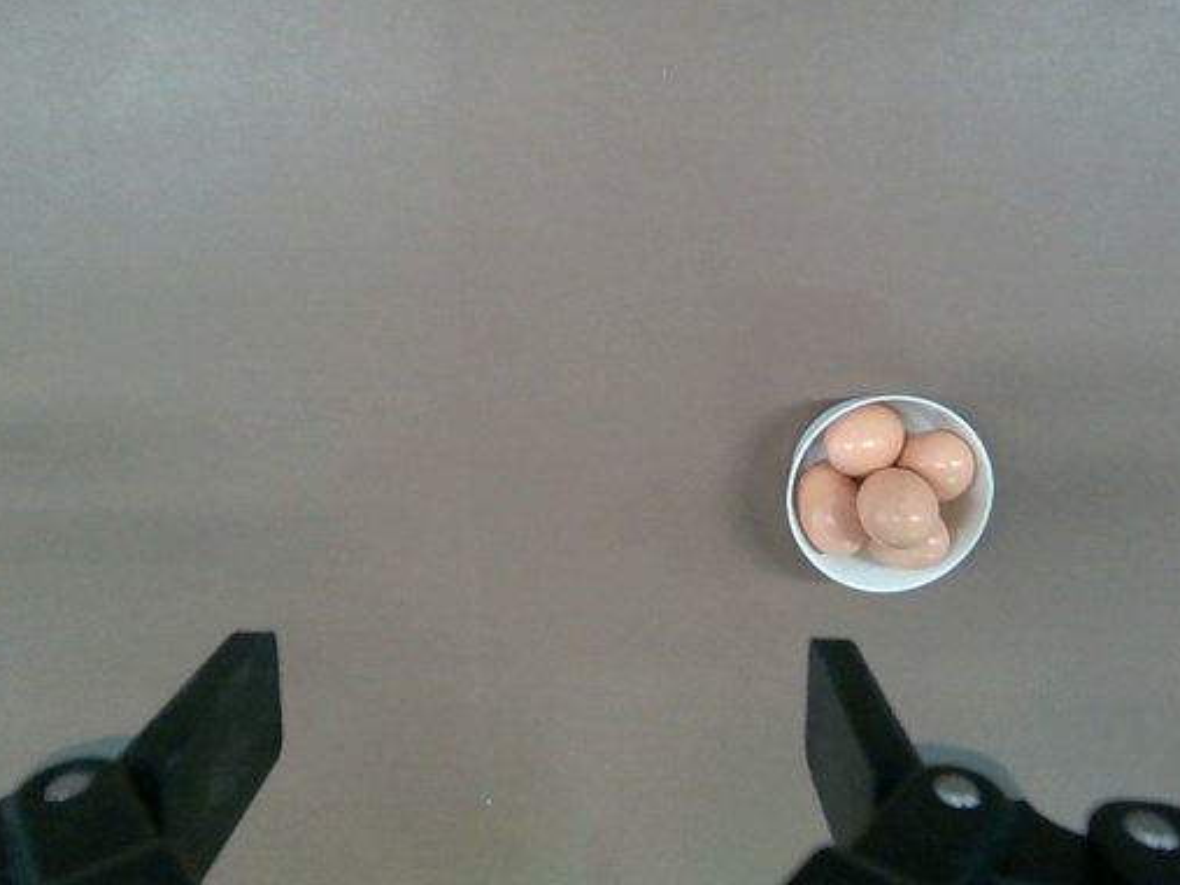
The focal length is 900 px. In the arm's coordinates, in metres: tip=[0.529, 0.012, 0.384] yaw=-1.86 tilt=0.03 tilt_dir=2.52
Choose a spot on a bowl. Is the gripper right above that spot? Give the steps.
Bowl: pixel (964, 513)
Where the gripper would land: (592, 336)
Error right in the image: about 0.217 m
Error up in the image: about -0.100 m
Image right, in the arm's axes = (cos(yaw), sin(yaw)) = (cos(-1.86), sin(-1.86)) = (-0.285, -0.958)
Image up, in the arm's axes = (-sin(yaw), cos(yaw)) = (0.958, -0.285)
Move = error right * image right + error up * image up = 0.217 * (-0.285, -0.958) + (-0.100) * (0.958, -0.285) = (-0.158, -0.179) m
Goal = tip + move = (0.529, 0.012) + (-0.158, -0.179) = (0.371, -0.167) m
Length of the move = sqrt((-0.158)^2 + (-0.179)^2) = 0.239 m
Lined up (within 0.02 m)? 0.239 >= 0.02, so no
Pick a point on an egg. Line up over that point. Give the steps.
Egg: pixel (825, 494)
Where the gripper would land: (592, 336)
Error right in the image: about 0.133 m
Error up in the image: about -0.086 m
Image right, in the arm's axes = (cos(yaw), sin(yaw)) = (cos(-1.86), sin(-1.86)) = (-0.285, -0.958)
Image up, in the arm's axes = (-sin(yaw), cos(yaw)) = (0.958, -0.285)
Move = error right * image right + error up * image up = 0.133 * (-0.285, -0.958) + (-0.086) * (0.958, -0.285) = (-0.120, -0.103) m
Goal = tip + move = (0.529, 0.012) + (-0.120, -0.103) = (0.409, -0.091) m
Length of the move = sqrt((-0.120)^2 + (-0.103)^2) = 0.158 m
Lined up to begin with (within 0.02 m)? 0.158 >= 0.02, so no
